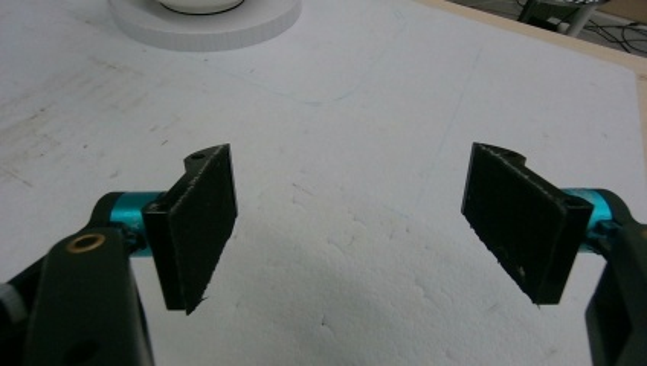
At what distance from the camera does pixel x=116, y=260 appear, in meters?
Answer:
0.060 m from the camera.
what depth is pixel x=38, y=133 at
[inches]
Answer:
Depth: 7.7 in.
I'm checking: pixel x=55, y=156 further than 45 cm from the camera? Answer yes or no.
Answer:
no
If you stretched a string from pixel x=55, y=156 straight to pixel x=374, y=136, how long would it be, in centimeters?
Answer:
Estimated: 18.7 cm.
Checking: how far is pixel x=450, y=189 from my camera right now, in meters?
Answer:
0.190 m.
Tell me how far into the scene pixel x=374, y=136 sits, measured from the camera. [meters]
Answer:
About 0.213 m.
